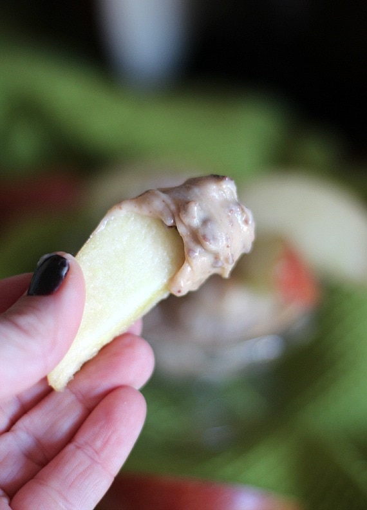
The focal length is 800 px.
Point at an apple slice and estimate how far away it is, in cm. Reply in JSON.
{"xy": [154, 259], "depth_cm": 22.3}
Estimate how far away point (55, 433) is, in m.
0.24
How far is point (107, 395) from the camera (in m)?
0.24
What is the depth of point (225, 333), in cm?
33.4
